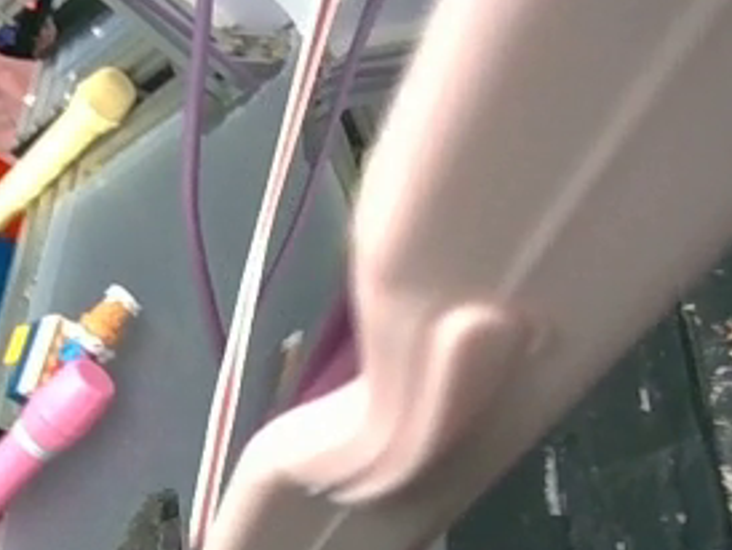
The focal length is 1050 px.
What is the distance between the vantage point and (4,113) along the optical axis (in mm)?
1350

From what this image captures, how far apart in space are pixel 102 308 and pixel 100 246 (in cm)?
13.9

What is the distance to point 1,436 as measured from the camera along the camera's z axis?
0.762m

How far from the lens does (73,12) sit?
3.623 feet

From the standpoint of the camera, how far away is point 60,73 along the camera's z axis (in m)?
1.049

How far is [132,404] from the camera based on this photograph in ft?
2.291

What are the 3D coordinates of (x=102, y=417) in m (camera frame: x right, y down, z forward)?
(-0.185, 0.100, 0.716)

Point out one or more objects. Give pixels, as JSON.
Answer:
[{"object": "case", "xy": [653, 126]}]

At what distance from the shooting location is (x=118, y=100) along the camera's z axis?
0.956 meters

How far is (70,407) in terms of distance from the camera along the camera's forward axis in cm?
68.3

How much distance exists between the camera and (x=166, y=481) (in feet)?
2.058

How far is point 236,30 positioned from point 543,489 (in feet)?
1.683

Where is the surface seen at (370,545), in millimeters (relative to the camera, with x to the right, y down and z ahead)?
(0, 18, 70)
